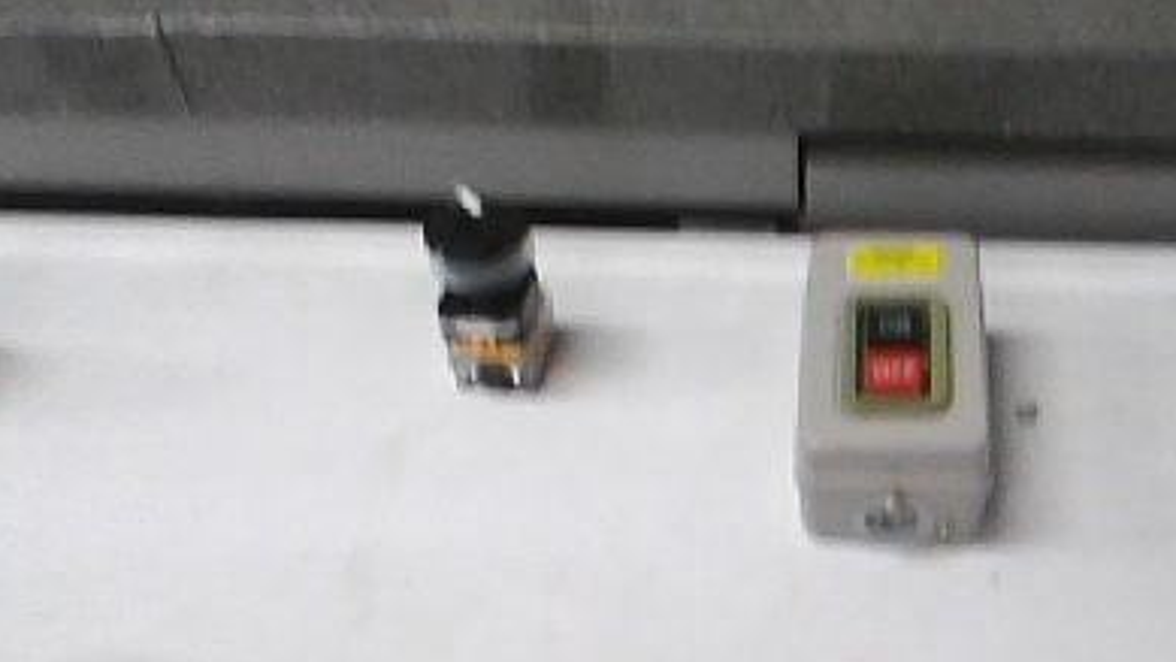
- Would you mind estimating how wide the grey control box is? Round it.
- approximately 0.06 m
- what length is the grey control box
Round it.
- approximately 0.10 m
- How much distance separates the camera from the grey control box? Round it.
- approximately 0.44 m
